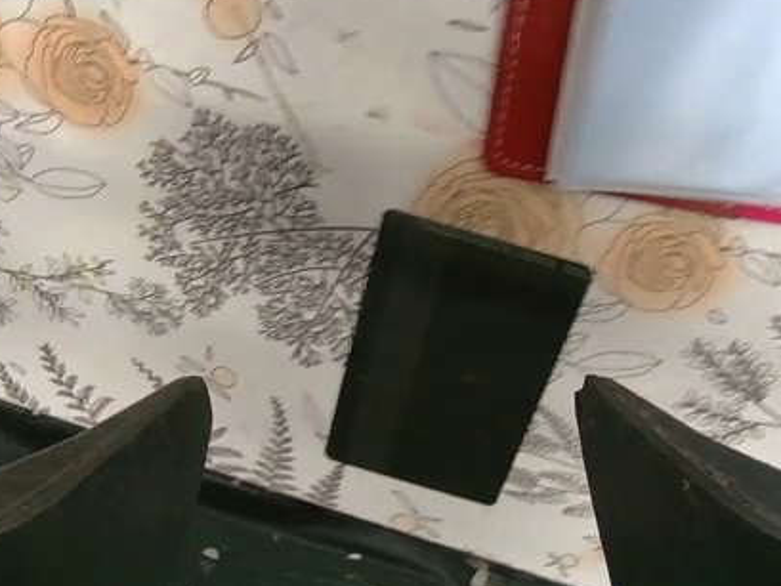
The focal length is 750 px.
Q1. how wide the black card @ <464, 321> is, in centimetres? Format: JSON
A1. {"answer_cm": 5.2}

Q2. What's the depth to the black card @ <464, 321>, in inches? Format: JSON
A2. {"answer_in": 7.7}

